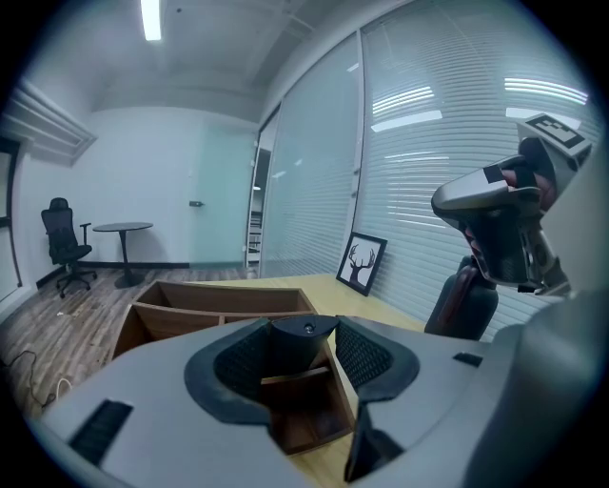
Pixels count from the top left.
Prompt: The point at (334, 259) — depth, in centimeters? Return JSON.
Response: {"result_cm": 67.5}

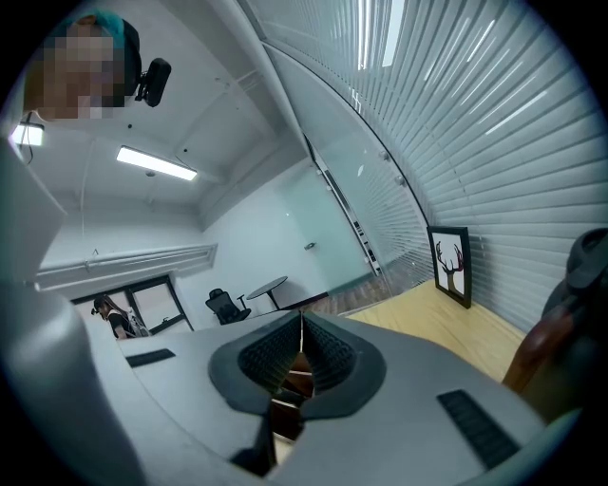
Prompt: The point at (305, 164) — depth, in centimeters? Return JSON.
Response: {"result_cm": 248.7}

